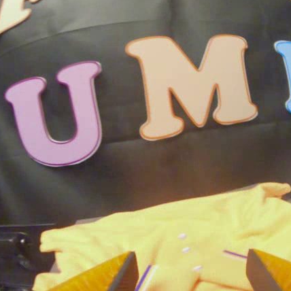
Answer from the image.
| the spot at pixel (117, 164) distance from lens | 60.2cm. |
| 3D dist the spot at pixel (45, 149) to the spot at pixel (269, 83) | 69.3cm. |
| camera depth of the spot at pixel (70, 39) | 54.5cm. |
